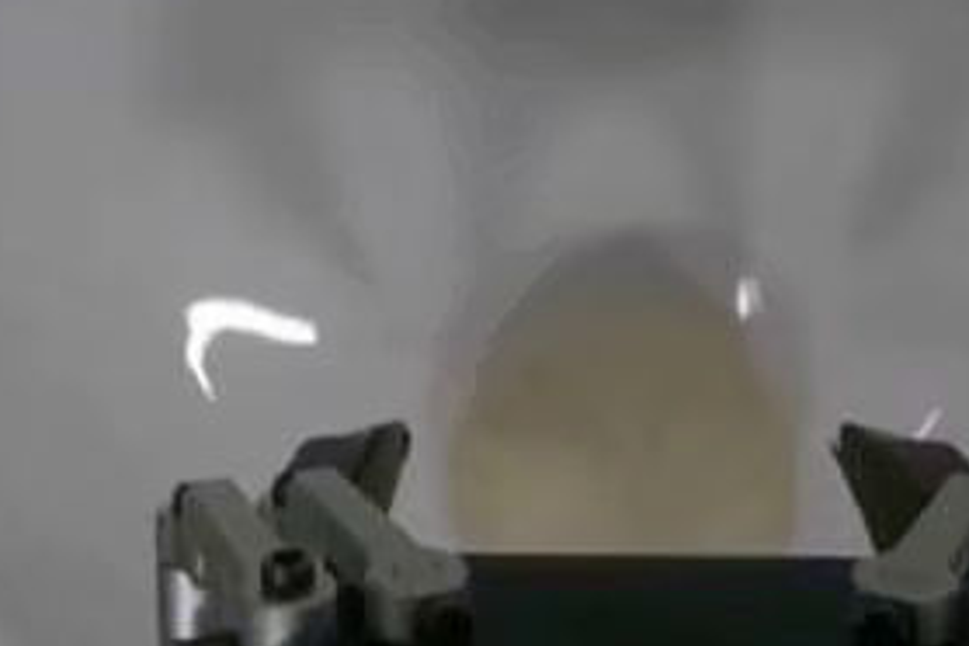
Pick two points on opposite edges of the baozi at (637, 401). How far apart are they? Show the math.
True size ≈ 7.8 cm
Opposite edges: (467, 401), (783, 401)
Apparent size = 783 - 467 = 316 px
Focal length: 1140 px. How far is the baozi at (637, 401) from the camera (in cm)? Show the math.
Distance = focal length * true size / apparent size = 1140 * 7.8 / 316 = 28.1 cm
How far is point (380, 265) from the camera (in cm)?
27.0
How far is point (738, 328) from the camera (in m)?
0.279
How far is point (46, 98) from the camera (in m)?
0.252
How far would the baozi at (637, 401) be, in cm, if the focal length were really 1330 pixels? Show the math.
Distance = focal length * true size / apparent size = 1330 * 7.8 / 316 = 32.8 cm
